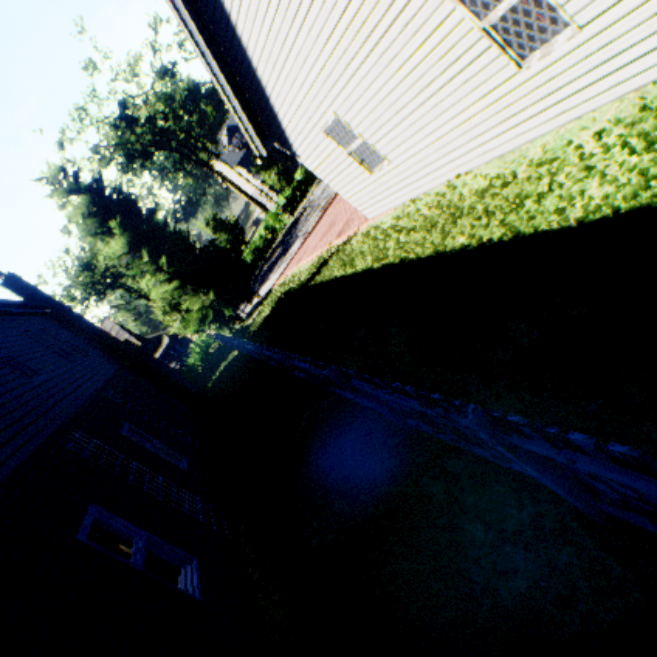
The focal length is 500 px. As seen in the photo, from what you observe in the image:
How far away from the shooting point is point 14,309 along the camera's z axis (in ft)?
45.1

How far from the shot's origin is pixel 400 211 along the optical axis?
484 inches

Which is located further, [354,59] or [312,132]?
[312,132]

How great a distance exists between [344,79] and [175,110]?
44188 millimetres

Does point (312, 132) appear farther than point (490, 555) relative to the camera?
Yes

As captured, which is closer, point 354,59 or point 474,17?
point 474,17

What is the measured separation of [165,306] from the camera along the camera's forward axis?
35.3 meters

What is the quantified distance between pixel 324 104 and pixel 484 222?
491cm

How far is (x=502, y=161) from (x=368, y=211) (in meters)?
5.49

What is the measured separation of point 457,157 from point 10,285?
1612 cm

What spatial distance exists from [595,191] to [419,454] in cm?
346

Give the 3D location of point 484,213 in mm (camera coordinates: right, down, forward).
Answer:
(2240, -1621, 7854)

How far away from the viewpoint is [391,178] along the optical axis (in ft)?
38.7

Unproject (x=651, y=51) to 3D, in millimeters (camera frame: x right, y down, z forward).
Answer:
(3442, -2911, 6216)

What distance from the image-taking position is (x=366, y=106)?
393 inches

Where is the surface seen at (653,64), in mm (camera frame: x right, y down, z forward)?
(3528, -2832, 6321)

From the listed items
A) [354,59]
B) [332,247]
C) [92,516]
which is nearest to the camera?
[92,516]

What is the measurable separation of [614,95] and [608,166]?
4.56 ft

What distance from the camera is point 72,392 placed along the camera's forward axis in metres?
10.0

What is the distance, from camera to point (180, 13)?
10.0 m

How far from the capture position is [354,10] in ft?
26.6

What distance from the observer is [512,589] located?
11.6 feet

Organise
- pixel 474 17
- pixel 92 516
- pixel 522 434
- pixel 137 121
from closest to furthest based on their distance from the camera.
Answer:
1. pixel 522 434
2. pixel 92 516
3. pixel 474 17
4. pixel 137 121
